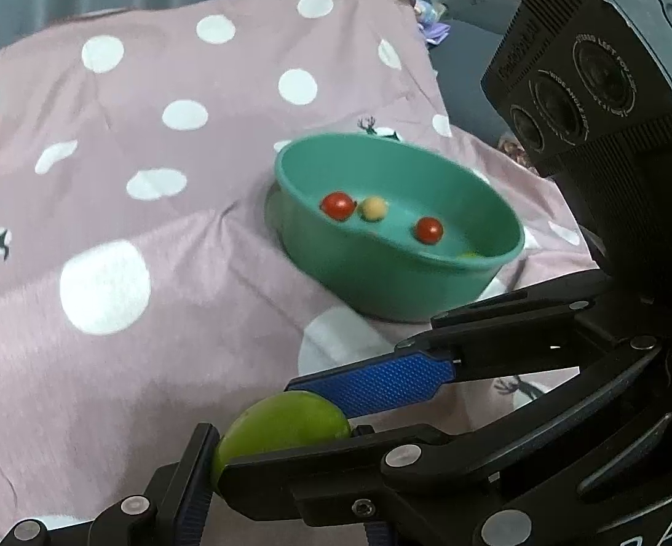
nearest pick (the spot at (364, 189), the spot at (72, 423)) = the spot at (72, 423)
closest to lens, the spot at (230, 249) or the spot at (114, 51) = the spot at (230, 249)
measured depth of the spot at (319, 414) = 0.099 meters
measured depth of the spot at (535, 66) = 0.081 meters
the spot at (173, 450) distance from the spot at (535, 66) = 0.218 meters
the spot at (173, 450) depth estimate = 0.165 meters
